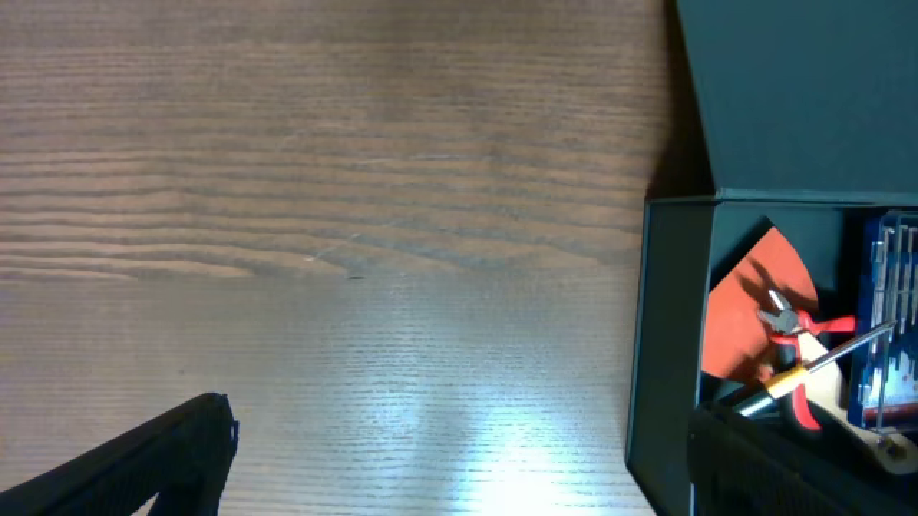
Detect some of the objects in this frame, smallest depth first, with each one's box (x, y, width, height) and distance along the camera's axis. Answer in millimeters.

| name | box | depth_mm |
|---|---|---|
| dark green box | [627, 0, 291, 515] | 233 |
| red-handled pliers | [759, 290, 97, 140] | 268 |
| yellow-handled screwdriver | [733, 320, 163, 97] | 269 |
| blue tool case | [848, 211, 70, 222] | 273 |
| orange sandpaper sheet | [701, 228, 117, 155] | 290 |

